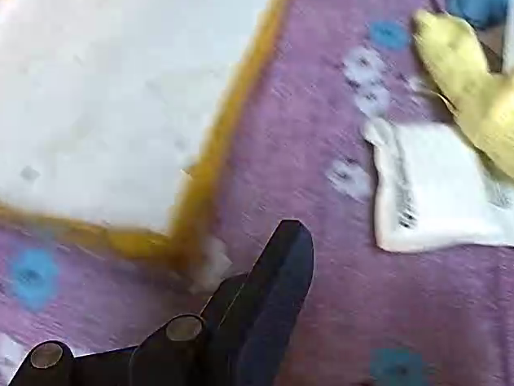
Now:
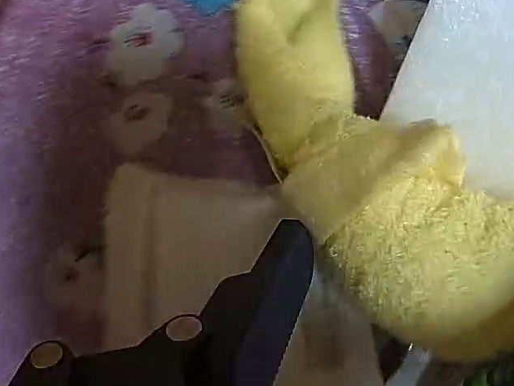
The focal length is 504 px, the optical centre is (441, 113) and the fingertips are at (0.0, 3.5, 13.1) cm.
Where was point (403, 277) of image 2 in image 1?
out of view
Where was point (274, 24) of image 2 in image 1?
[440, 40]
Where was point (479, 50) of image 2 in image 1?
out of view
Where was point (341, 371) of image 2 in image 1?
[511, 210]
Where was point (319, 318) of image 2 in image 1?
[494, 184]
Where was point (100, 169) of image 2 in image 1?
[354, 122]
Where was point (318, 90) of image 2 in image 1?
[469, 66]
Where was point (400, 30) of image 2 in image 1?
[499, 45]
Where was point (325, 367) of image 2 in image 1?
[503, 206]
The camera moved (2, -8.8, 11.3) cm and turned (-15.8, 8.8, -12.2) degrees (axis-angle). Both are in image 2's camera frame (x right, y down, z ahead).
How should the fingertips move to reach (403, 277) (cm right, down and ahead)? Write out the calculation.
Match in image 1: out of view, so can't triangulate
Depth by eye ≈ 10.6 cm
Right of the camera ≈ -0.8 cm
Down from the camera ≈ 3.6 cm
From the fingertips = (right, down, depth) − fingertips = (-0.8, 3.6, 10.6) − (0.0, 3.5, 13.1) = (-0.8, 0.1, -2.5) cm
Would the fingertips close on that exact spot? yes
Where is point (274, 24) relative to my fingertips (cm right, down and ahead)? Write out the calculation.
Match in image 1: (440, 40)
Lens distortion: small
With the camera's turn undone = (440, 40) rotated by (15.8, -8.8, 12.2) degrees = (392, -120)
Disparity in y = -120 − 24 = -144 px
Pixels from centre = -120 − 113 = -233 px
Depth = (focal length × move down − pixels from centre × move ahead) ÷ disparity = (504 × (-8.8) − (-233) × 11.3) ÷ (-144) = (-4435.2 − (-2632.9)) ÷ (-144) = -1802.3 ÷ (-144) = 12.5 cm
Right of the camera ≈ -4.4 cm
Down from the camera ≈ -2.3 cm
From the fingertips = (right, down, depth) − fingertips = (-4.4, -2.3, 12.5) − (0.0, 3.5, 13.1) = (-4.4, -5.8, -0.6) cm
Would the fingertips close on that exact spot? no
